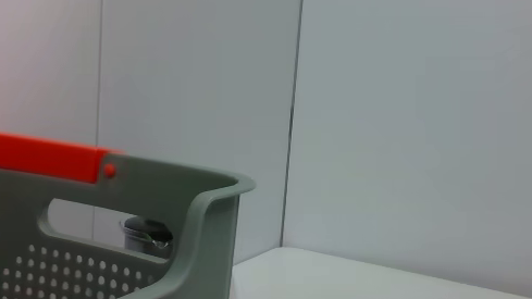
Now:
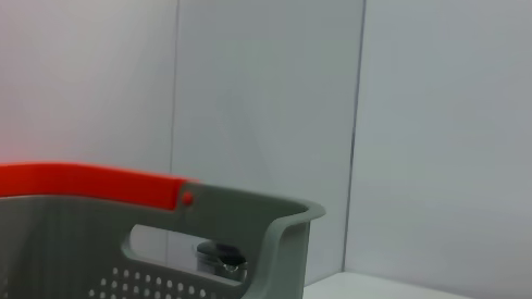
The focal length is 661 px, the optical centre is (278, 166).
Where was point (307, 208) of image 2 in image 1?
[236, 181]
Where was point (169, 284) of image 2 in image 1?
[90, 262]
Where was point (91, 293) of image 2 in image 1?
[6, 271]
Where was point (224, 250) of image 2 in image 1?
[153, 226]
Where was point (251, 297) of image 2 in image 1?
[173, 276]
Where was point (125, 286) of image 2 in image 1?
[43, 264]
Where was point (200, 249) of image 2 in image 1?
[128, 225]
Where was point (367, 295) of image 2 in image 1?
[303, 269]
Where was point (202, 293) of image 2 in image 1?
[126, 271]
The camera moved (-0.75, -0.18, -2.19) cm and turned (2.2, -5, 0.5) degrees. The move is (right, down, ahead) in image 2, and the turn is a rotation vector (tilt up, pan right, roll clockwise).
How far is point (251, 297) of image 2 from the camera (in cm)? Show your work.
Same point in image 1: (173, 276)
Lens distortion: small
With the camera's turn undone = (173, 276) rotated by (-2.2, 5, -0.5) degrees = (232, 302)
Parallax in x = 232 - 251 = -19 px
Pixels from centre = 232 - 278 = -46 px
Depth = (focal length · move right - pixels from centre · move ahead) / parallax = (661 · (-0.75) - (-46) · (-2.19)) / (-19) = (-495.75 - 100.74) / (-19) = -596.49 / (-19) = 31.4 cm
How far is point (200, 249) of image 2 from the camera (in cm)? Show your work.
Same point in image 1: (128, 225)
Lens distortion: small
With the camera's turn undone = (128, 225) rotated by (-2.2, 5, -0.5) degrees = (188, 251)
Parallax in x = 188 - 200 = -12 px
Pixels from centre = 188 - 278 = -90 px
Depth = (focal length · move right - pixels from centre · move ahead) / parallax = (661 · (-0.75) - (-90) · (-2.19)) / (-12) = (-495.75 - 197.1) / (-12) = -692.85 / (-12) = 57.7 cm
